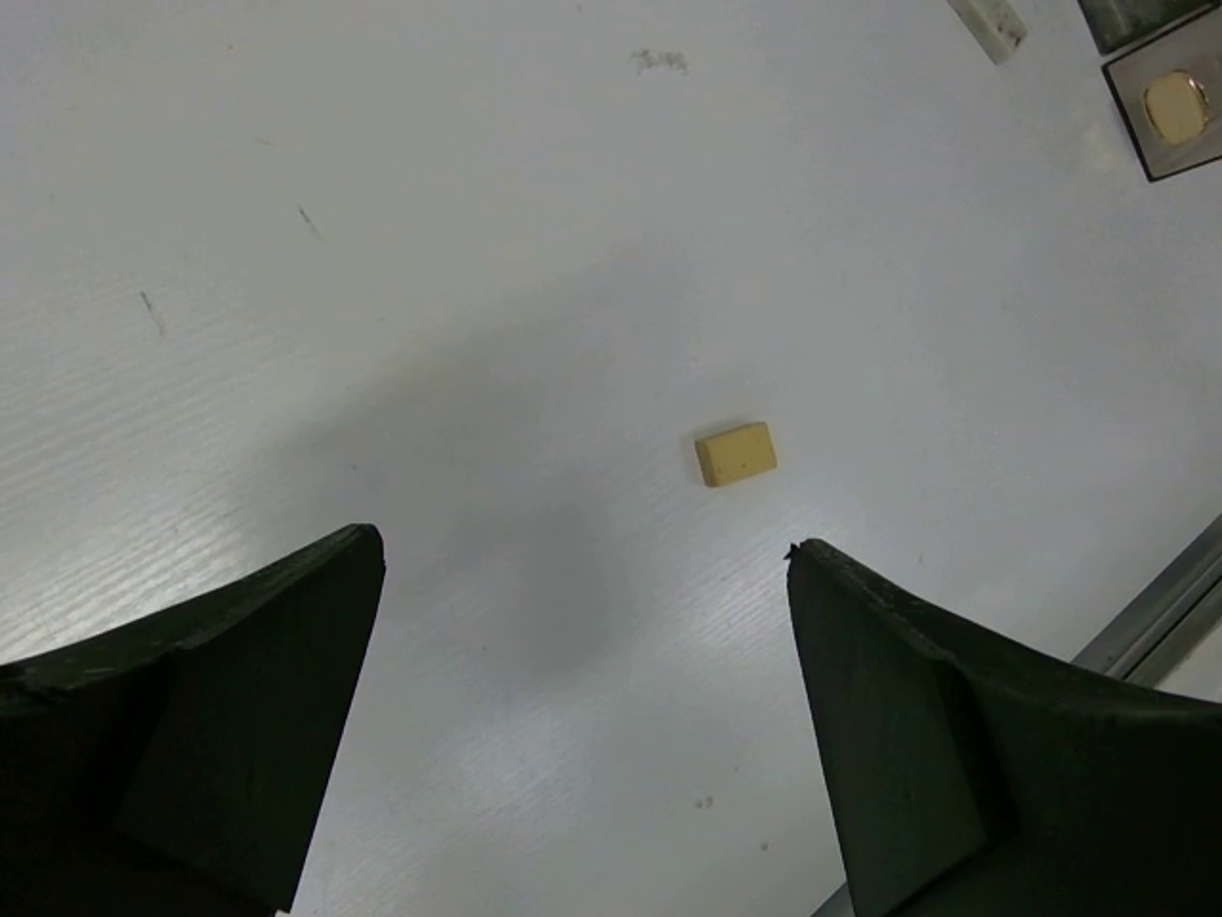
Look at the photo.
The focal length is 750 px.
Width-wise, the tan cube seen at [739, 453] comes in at 22 mm.
